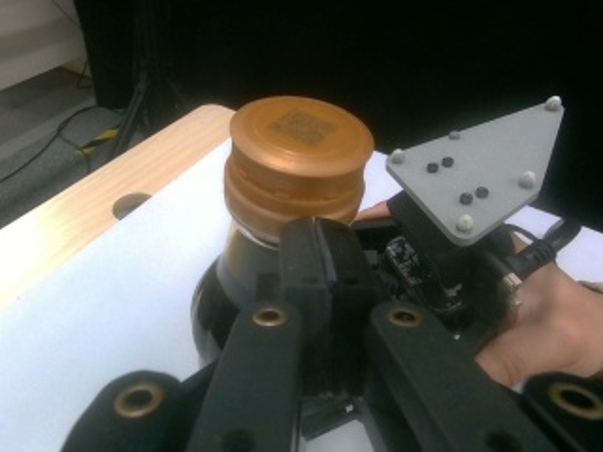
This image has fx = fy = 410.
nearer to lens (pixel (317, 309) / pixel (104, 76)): Pixel (317, 309)
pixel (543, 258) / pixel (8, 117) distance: 207.7 cm
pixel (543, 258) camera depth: 15.7 cm
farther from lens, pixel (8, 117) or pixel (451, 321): Pixel (8, 117)
